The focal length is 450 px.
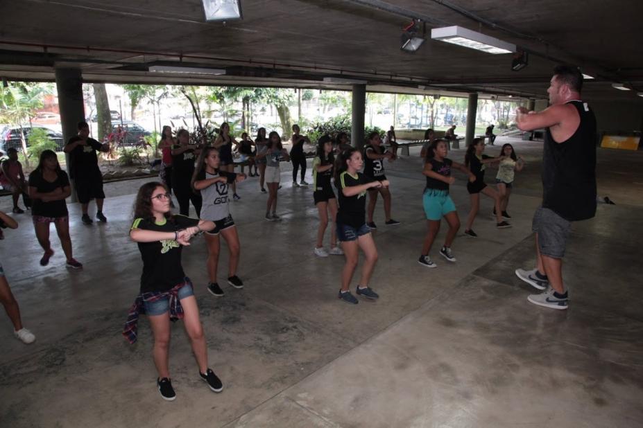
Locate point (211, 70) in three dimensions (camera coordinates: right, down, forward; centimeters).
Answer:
(-227, -297, 936)

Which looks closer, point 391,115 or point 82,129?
point 82,129

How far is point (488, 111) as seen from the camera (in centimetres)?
6209

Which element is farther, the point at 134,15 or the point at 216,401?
the point at 134,15

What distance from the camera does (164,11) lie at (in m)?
5.04

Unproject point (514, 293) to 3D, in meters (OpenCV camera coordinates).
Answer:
(2.17, 0.89, 5.09)

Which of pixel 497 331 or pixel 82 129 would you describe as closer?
pixel 497 331

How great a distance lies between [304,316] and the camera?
14.9 feet

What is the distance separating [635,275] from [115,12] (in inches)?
274

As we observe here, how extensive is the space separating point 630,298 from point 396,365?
3080 millimetres

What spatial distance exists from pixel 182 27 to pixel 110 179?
8472 millimetres

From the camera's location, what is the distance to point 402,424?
9.84 ft

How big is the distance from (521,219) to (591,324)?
4.31 metres

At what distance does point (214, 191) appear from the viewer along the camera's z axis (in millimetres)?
4637

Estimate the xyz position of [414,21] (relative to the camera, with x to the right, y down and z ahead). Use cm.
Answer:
(109, -227, 530)

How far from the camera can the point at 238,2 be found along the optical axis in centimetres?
401

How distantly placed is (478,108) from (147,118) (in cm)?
3947

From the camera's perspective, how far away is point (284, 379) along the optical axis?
11.5ft

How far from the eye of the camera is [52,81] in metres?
12.0

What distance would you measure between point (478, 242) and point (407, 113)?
44.4 metres

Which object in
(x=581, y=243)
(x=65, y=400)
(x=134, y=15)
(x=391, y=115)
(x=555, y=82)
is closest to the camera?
(x=65, y=400)

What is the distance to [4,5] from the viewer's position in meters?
4.61

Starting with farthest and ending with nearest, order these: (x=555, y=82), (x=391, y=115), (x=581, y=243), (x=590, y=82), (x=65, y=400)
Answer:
(x=391, y=115) > (x=590, y=82) > (x=581, y=243) > (x=555, y=82) > (x=65, y=400)
